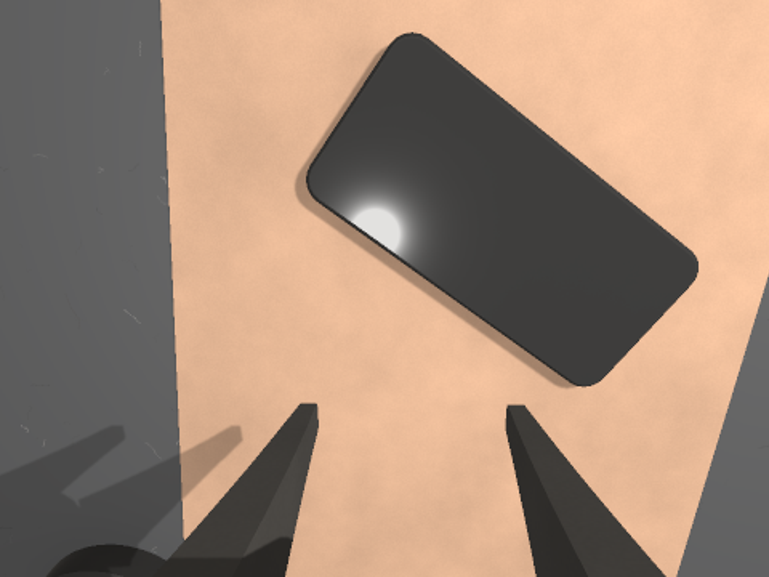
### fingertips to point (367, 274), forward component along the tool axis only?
11.2 centimeters forward.

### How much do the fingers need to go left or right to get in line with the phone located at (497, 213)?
Probably 3.5 centimeters to the right.

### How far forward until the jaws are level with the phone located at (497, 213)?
It's 10.4 centimeters.

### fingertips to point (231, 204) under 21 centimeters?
Yes

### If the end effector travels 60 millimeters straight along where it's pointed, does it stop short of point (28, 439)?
Yes

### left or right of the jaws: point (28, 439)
Confirmed: left.

